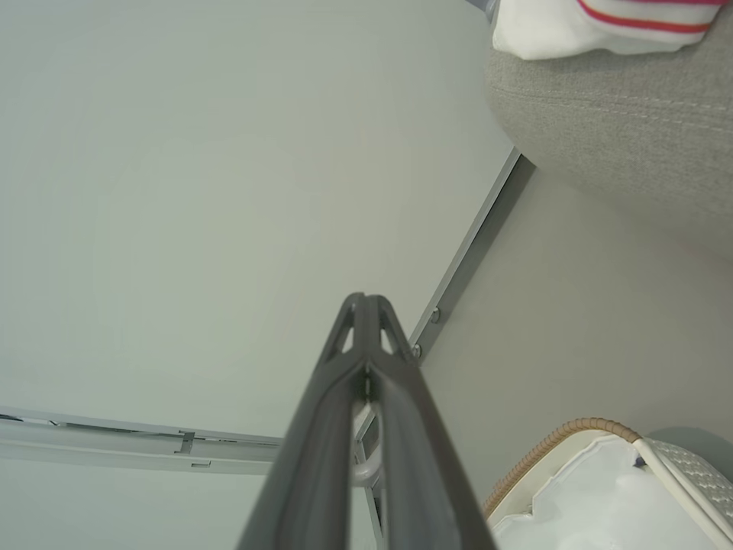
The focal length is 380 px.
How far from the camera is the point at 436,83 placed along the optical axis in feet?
1.910

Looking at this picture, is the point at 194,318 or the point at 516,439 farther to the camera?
the point at 194,318

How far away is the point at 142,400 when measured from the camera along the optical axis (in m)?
0.761

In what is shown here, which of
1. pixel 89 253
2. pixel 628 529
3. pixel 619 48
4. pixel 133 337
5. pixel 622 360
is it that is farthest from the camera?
pixel 133 337

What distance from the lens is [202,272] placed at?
2.138ft

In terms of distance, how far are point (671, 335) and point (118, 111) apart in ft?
2.525

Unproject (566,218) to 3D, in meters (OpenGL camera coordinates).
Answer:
(0.329, 0.093, -0.621)

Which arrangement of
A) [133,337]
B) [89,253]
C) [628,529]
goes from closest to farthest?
[628,529] < [89,253] < [133,337]

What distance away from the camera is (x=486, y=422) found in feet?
2.213

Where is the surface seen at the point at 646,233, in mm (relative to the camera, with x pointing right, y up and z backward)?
(368, 55, -496)

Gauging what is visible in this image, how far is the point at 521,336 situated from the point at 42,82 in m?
0.804

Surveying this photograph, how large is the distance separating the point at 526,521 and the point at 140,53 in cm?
76.1

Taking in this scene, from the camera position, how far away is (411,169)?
0.642 metres

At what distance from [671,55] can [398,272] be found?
58.4 cm

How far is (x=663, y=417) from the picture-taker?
0.427 meters

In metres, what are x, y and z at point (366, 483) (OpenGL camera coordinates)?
(-0.001, -0.469, -0.837)

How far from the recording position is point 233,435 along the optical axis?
86.2 centimetres

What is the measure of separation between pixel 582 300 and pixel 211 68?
62.7cm

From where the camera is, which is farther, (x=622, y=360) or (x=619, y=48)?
(x=622, y=360)

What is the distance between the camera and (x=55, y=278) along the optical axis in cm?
59.3

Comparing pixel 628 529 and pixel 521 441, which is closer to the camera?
pixel 628 529

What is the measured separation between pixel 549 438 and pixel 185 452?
714mm

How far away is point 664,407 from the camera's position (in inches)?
16.87
